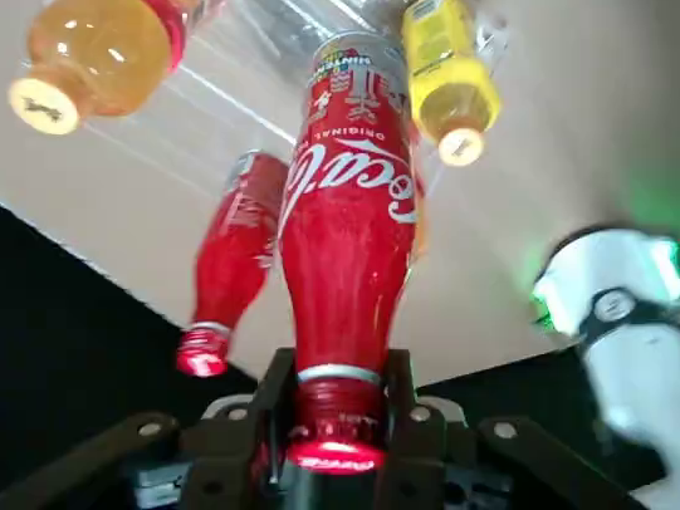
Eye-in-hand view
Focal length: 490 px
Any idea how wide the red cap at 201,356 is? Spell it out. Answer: three centimetres
